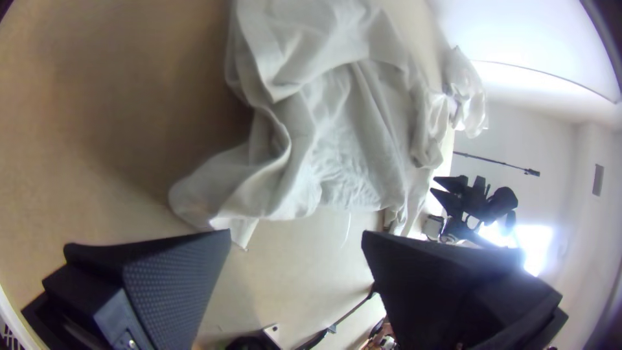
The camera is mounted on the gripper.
Query: Distance, the surface at (143, 120) to the surface at (477, 156)? Round it.
Result: Somewhere around 171 cm.
Query: what depth is the surface at (191, 319) at
Round it.
Result: 7 cm or so.
Query: For this image, determine the depth of the surface at (361, 28). Round it.
Result: That's 19 cm.
Query: For this image, determine the depth of the surface at (279, 245). Round it.
Result: The depth is 22 cm.
Query: Which is the more distant of the surface at (477, 156) and the surface at (151, 197)?
Result: The surface at (477, 156) is more distant.
Query: how far away is the surface at (357, 152) from the camera in this shot
Round it.
Result: The depth is 27 cm.
Query: Quick check: how far is the surface at (151, 197) from the surface at (279, 245)? Round it.
Result: The distance is about 13 cm.
Query: what is distance of the surface at (143, 120) to the camera
Round it.
Result: Around 11 cm.
